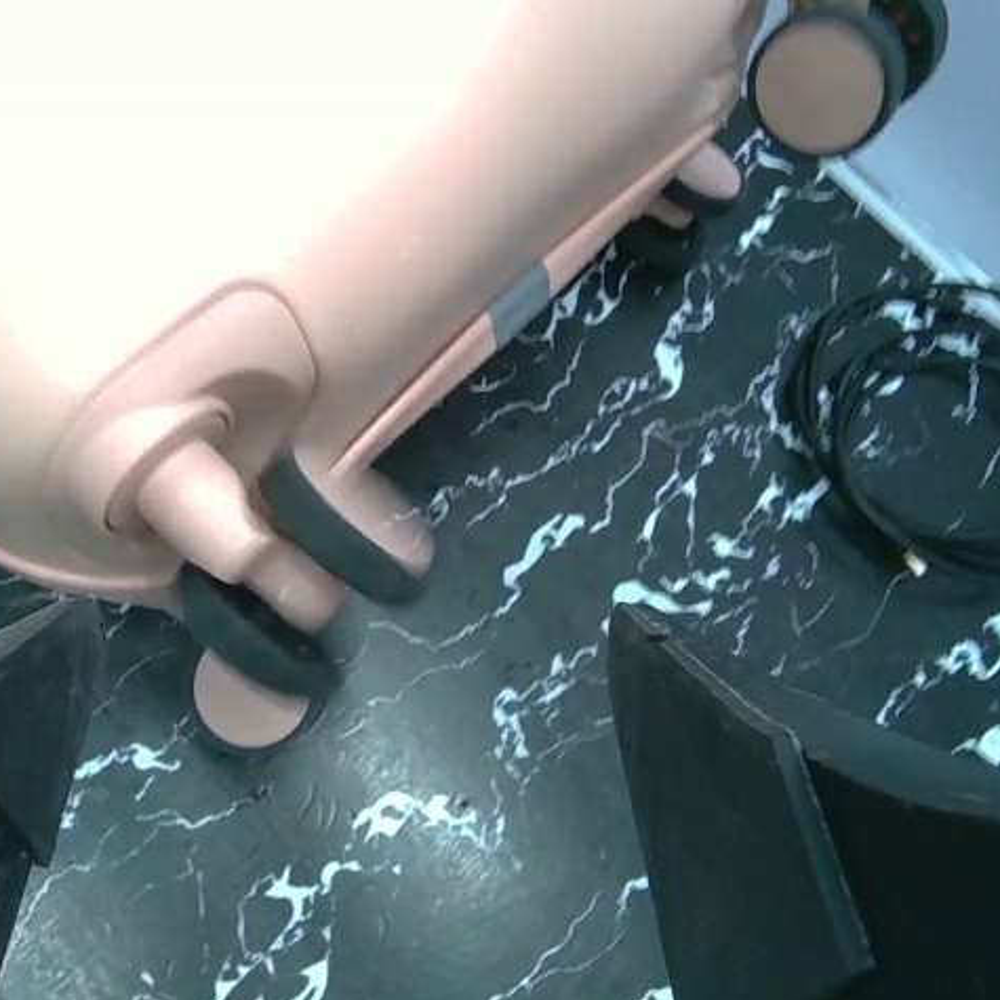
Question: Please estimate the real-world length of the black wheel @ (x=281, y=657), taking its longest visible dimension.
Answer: 5.2 centimetres

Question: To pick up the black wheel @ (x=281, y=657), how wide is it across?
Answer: 1.8 centimetres

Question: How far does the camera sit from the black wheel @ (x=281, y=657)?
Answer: 24.6 centimetres

